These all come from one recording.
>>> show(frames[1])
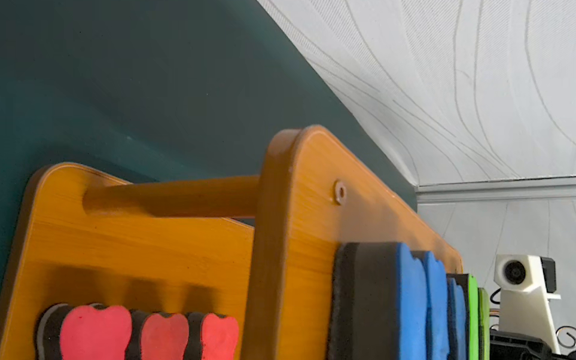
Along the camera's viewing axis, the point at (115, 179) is 21.6 centimetres out.
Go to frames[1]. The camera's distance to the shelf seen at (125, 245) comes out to 21.5 centimetres.
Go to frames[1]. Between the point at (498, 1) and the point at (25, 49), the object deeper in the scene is the point at (498, 1).
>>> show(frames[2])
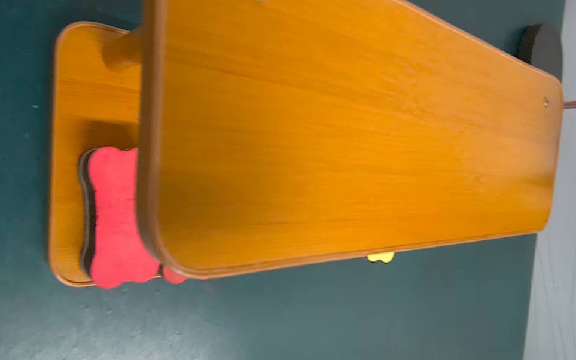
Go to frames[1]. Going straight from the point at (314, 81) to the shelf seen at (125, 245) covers 30.4 centimetres.
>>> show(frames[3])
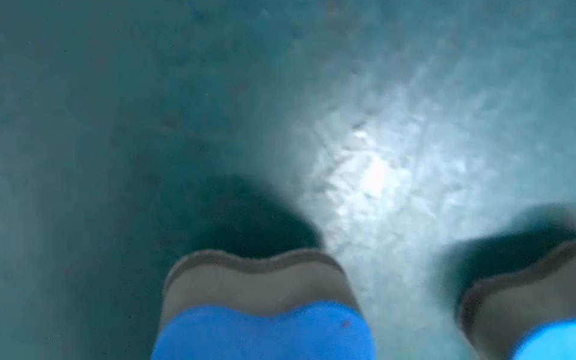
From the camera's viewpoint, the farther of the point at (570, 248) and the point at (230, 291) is the point at (570, 248).
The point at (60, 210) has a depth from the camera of 7.7 centimetres.
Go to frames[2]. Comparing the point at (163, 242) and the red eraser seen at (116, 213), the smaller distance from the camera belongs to the point at (163, 242).
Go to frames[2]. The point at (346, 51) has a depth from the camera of 14.7 centimetres.
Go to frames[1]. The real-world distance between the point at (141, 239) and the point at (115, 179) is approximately 3.5 centimetres.
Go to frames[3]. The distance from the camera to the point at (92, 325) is 8.7 centimetres.
